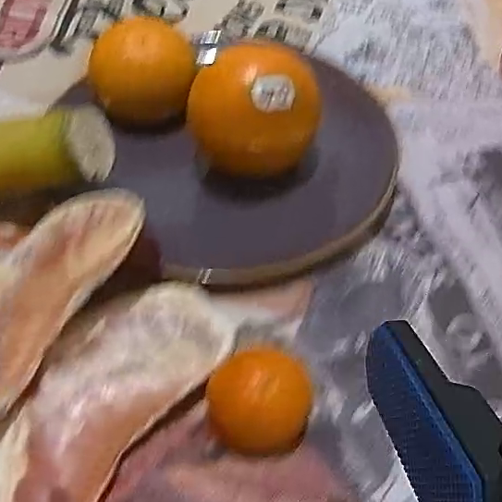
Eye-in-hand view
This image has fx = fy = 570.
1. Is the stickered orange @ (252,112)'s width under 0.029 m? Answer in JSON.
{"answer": false}
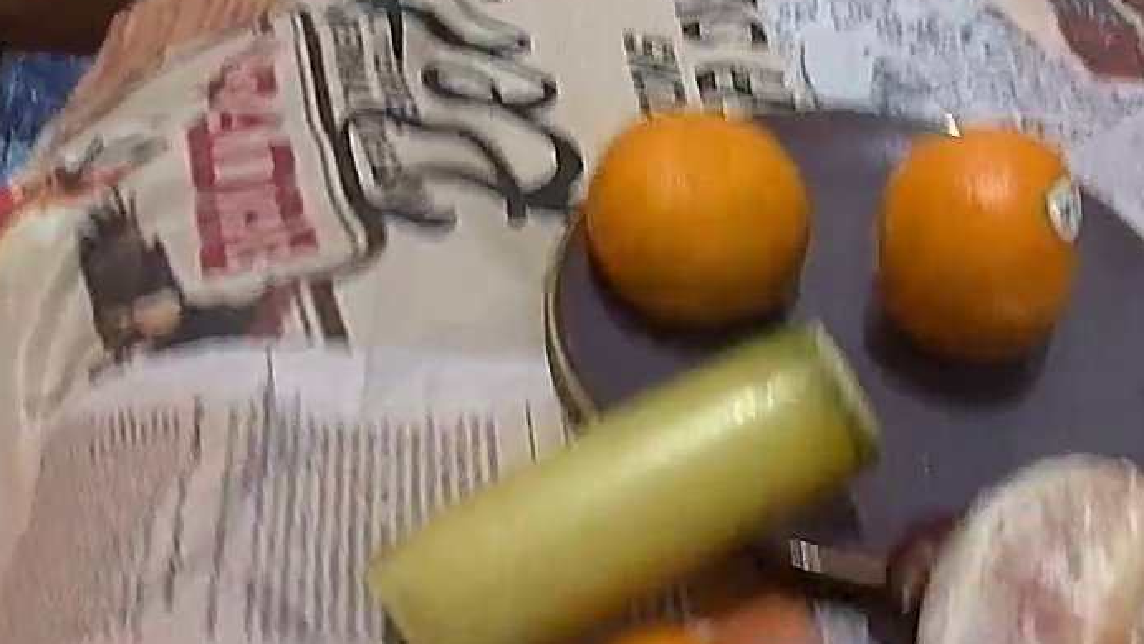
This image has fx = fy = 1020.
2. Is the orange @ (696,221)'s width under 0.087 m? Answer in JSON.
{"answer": true}
